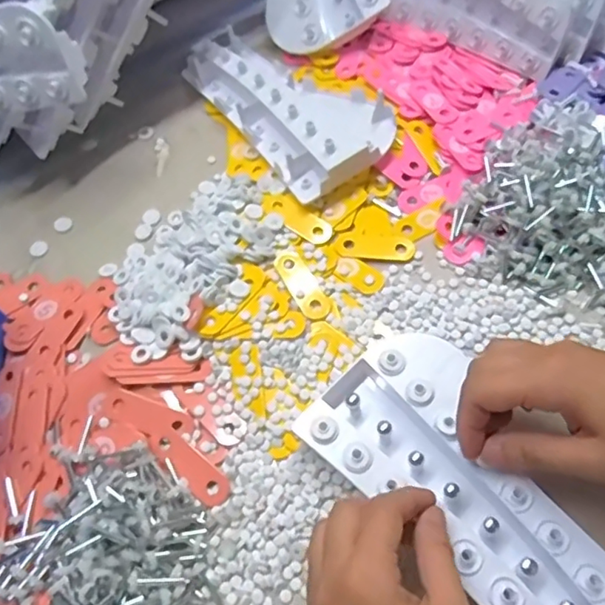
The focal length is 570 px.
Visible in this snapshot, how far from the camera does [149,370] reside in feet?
1.368

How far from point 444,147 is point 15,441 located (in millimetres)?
415

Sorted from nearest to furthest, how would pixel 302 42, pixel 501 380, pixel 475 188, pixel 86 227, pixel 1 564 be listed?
1. pixel 501 380
2. pixel 1 564
3. pixel 475 188
4. pixel 86 227
5. pixel 302 42

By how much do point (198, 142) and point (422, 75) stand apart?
224 mm

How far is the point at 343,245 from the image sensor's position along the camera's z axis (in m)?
0.471

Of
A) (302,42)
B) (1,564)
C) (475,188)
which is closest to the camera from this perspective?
(1,564)

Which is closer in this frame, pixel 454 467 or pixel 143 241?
pixel 454 467

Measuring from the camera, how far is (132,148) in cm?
55.8

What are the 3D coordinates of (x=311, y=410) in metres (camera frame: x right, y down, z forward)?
(0.006, 0.072, 0.377)

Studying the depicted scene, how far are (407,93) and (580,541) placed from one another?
398 millimetres

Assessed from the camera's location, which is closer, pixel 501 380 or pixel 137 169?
pixel 501 380

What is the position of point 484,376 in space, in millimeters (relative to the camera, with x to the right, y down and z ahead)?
(105, 42, 327)

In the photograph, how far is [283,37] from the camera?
586 millimetres

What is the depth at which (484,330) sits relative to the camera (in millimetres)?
423

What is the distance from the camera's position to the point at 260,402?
40.5 centimetres

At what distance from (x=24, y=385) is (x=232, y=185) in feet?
0.763

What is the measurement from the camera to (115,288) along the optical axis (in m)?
0.469

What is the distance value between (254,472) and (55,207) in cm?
31.5

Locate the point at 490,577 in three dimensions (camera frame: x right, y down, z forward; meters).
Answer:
(0.104, 0.152, 0.315)

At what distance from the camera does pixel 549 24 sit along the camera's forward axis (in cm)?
50.6

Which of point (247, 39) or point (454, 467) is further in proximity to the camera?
point (247, 39)

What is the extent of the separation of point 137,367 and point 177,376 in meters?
0.030

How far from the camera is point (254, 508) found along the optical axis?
14.82 inches
